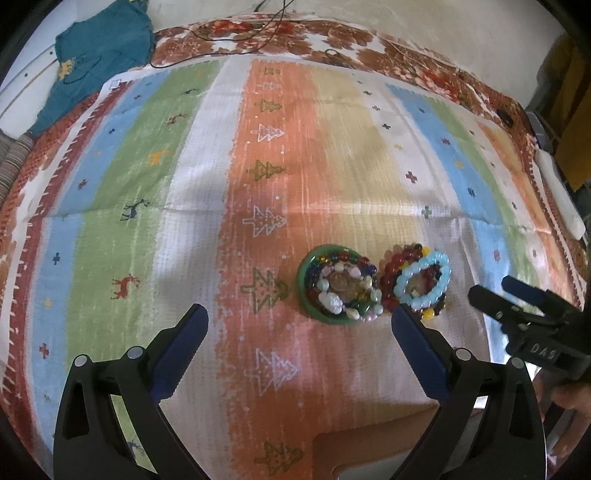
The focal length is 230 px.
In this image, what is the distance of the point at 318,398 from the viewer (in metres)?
0.156

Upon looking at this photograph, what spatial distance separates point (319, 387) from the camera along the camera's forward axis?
16.0 centimetres

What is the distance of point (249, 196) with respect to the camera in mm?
226

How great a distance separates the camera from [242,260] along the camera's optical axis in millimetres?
196

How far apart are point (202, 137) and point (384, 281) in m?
0.273

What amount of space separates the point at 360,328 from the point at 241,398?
0.390 feet

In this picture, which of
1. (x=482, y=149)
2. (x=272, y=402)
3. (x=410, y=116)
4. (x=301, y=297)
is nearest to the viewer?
(x=272, y=402)

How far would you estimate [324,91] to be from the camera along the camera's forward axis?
34.1 centimetres

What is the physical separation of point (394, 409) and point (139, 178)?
14.45 inches

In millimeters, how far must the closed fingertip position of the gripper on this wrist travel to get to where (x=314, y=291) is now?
67

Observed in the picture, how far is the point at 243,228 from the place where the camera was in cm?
21.0

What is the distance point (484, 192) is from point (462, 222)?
140mm

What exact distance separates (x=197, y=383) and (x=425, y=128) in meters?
0.514

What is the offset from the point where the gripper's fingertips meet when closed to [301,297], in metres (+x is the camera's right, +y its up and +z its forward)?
(0.002, -0.011, 0.060)

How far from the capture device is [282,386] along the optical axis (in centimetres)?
15.5

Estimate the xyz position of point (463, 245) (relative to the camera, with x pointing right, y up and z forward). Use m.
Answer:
(0.212, -0.002, 0.239)

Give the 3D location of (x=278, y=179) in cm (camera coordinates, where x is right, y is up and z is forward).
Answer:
(-2.3, 7.0, 24.0)

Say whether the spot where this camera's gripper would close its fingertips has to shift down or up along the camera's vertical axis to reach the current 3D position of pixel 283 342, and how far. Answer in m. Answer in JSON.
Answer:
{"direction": "down", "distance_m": 0.046}

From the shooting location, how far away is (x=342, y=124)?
30.3cm

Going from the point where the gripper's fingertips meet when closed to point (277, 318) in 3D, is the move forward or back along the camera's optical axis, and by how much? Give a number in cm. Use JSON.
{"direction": "forward", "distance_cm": 5.0}

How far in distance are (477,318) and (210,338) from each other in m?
0.286

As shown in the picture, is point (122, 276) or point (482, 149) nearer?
point (122, 276)

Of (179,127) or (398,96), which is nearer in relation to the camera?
(179,127)

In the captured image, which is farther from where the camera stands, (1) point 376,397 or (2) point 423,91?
(2) point 423,91

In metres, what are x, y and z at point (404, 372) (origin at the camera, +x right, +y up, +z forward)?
(0.099, -0.122, 0.173)

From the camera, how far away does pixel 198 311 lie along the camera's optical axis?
0.102m

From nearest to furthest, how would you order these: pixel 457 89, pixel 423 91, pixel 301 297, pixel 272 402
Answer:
pixel 272 402, pixel 301 297, pixel 423 91, pixel 457 89
